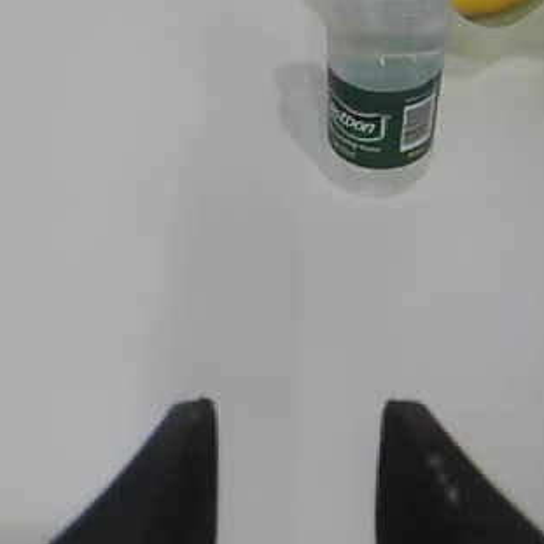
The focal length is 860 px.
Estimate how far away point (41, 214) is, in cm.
46.6
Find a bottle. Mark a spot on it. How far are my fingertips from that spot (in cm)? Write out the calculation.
Where the fingertips would meet: pixel (293, 458), depth ~ 12.0 cm
Bottle: pixel (387, 14), depth ~ 39.1 cm
Ahead = object depth - fingertip depth = 39.1 - 12.0 = 27.1 cm
Right of the fingertips ~ 4.8 cm
Down from the fingertips ~ -13.1 cm
Distance = sqrt(ahead**2 + right**2 + down**2) = sqrt(27.1**2 + 4.8**2 + (-13.1)**2) = 30.5 cm
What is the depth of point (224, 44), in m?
0.561
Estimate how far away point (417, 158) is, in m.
0.449
